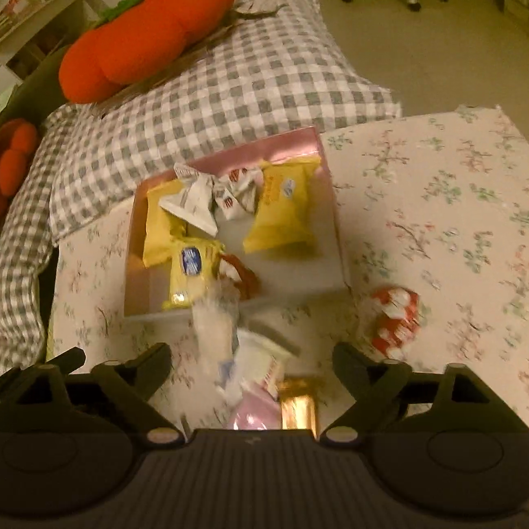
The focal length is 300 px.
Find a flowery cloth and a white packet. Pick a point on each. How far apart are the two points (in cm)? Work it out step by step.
Flowery cloth: pixel (449, 208), depth ≈ 27.6 cm
White packet: pixel (259, 360), depth ≈ 28.5 cm
Difference across the image ≈ 26.2 cm
Depth difference = 28.5 - 27.6 = 0.9 cm
Distance = √(difference across the image² + depth difference²) = √(26.2² + 0.9²) = 26.2 cm
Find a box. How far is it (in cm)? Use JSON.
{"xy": [294, 276], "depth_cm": 31.4}
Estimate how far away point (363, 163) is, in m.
0.329
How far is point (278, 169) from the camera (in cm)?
31.0
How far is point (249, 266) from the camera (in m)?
0.335
